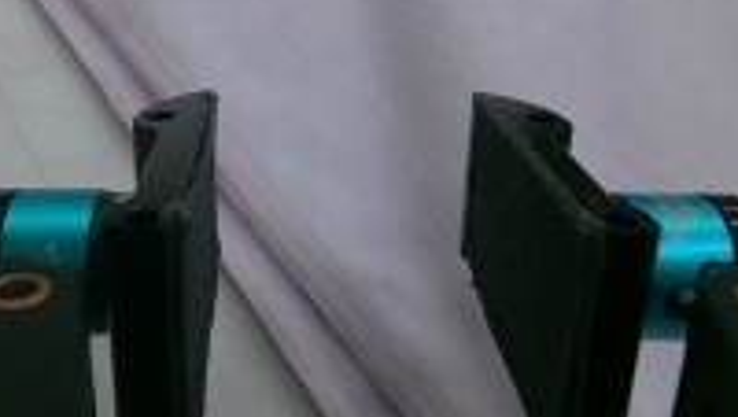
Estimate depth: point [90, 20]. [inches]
Point [90, 20] sits about 6.4 inches away.

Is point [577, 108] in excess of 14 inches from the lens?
no

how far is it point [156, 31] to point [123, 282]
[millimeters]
About 109 millimeters, straight-line.

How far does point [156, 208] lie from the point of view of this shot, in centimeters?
Roughly 7.2 centimeters.

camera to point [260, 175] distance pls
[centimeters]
Somewhere near 15.3 centimeters.

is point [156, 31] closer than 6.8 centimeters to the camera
no

